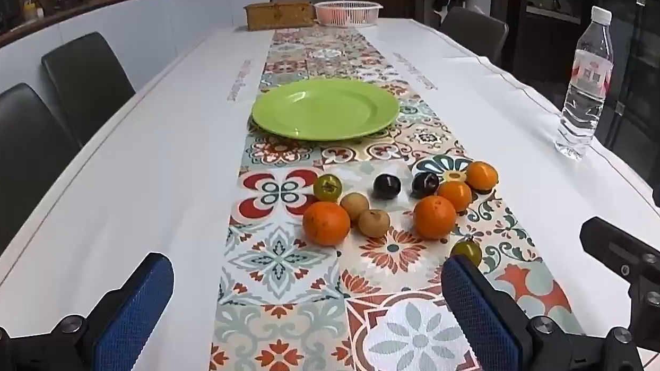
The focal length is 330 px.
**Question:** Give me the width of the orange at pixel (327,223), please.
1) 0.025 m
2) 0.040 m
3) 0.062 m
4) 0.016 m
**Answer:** 2) 0.040 m

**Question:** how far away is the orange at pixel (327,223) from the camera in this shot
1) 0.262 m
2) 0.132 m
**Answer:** 1) 0.262 m

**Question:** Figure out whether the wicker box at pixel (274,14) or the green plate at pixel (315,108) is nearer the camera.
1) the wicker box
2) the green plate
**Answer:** 2) the green plate

